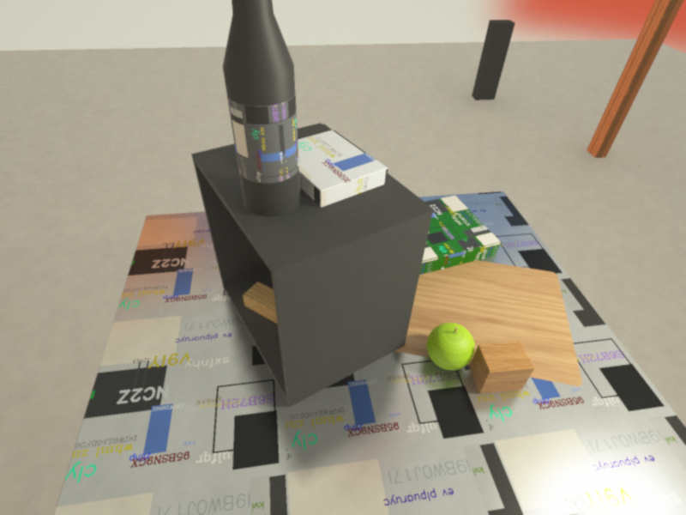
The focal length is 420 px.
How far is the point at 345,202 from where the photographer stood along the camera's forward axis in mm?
452

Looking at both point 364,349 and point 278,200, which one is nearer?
point 278,200

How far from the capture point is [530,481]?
474 mm

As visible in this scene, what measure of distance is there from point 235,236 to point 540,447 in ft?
1.59

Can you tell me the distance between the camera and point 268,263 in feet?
1.25

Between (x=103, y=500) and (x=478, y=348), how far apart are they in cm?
46.3

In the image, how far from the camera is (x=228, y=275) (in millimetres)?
660

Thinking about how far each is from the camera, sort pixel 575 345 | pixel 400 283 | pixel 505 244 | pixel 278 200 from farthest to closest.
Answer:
pixel 505 244
pixel 575 345
pixel 400 283
pixel 278 200

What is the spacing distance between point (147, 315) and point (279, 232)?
0.34m

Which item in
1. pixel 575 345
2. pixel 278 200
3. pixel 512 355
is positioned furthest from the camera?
pixel 575 345

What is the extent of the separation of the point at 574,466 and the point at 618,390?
13.9cm

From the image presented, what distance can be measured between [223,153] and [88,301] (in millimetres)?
1661

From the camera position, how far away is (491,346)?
54.5 cm

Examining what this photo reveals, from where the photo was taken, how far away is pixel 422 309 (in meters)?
0.66

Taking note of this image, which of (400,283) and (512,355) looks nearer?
(400,283)

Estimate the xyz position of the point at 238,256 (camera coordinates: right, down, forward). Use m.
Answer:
(-0.160, -0.002, 0.647)

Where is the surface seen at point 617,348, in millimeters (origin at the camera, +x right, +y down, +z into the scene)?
(398, 132, 611)

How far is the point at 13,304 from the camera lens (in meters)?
1.82

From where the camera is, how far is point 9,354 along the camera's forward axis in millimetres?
1635

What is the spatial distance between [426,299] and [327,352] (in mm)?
233

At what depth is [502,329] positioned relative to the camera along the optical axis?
2.072ft

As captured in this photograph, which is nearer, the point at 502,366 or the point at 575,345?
the point at 502,366

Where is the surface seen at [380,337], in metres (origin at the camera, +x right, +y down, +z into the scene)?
(0.049, 0.105, 0.550)
